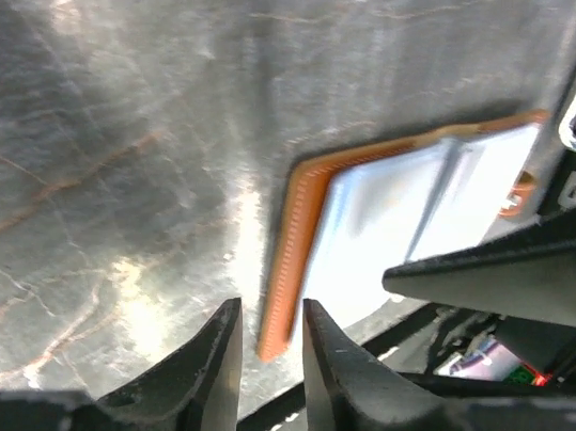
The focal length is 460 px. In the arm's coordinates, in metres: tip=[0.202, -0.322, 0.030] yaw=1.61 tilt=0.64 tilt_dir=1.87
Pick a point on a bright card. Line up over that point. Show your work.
Bright card: at (384, 218)
Spot straight below the gripper: (230, 265)
Offset right in the image: about 0.069 m
Offset up in the image: about -0.005 m (measured in the arm's xy plane; from this camera angle, the point appears above the landing spot)
Image right, in the arm's axes = (cos(yaw), sin(yaw)) = (cos(1.61), sin(1.61)) = (-0.039, 0.999)
Image up, in the arm's axes = (-sin(yaw), cos(yaw)) = (-0.999, -0.039)
Move = offset right * image right + offset up * image up = 0.069 * (-0.039, 0.999) + (-0.005) * (-0.999, -0.039) = (0.002, 0.069) m
Target = tip + move = (0.202, -0.322) + (0.002, 0.069) = (0.204, -0.253) m
Distance to move = sqrt(0.002^2 + 0.069^2) = 0.069 m
Lined up already (within 0.02 m)? 0.069 >= 0.02, so no
